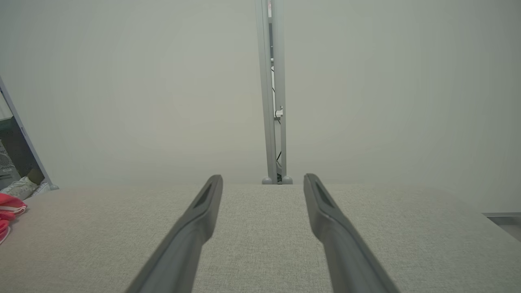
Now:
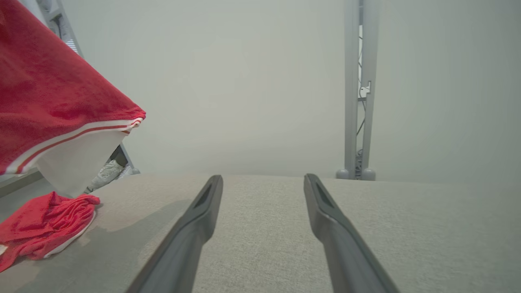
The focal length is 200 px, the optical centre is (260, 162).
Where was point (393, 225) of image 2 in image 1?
[280, 212]
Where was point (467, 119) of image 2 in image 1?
[350, 136]
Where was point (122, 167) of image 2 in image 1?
[36, 184]
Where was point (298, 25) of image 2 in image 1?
[223, 56]
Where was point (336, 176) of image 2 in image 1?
[262, 183]
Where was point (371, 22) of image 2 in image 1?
[280, 61]
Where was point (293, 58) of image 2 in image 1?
[220, 83]
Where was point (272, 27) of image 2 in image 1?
[200, 55]
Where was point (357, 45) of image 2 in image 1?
[270, 77]
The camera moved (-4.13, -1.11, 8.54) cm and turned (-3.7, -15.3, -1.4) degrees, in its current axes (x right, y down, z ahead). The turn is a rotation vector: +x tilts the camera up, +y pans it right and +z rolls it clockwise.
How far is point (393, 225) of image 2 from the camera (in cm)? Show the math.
In image 1: (280, 212)
Lens distortion: small
Without the rotation = (280, 212) rotated by (3.7, 15.3, 1.4) degrees = (335, 202)
Shift in x = 335 - 393 = -58 px
Pixels from centre = 335 - 260 = 75 px
Depth = (focal length * move right - pixels from centre * move ahead) / shift = (200 * (-4.13) - 75 * 8.54) / (-58) = (-826 - 640.5) / (-58) = -1466.5 / (-58) = 25.3 cm
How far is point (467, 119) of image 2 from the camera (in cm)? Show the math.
In image 1: (350, 136)
Lens distortion: too large to triangulate
Depth by eye: about 47.5 cm
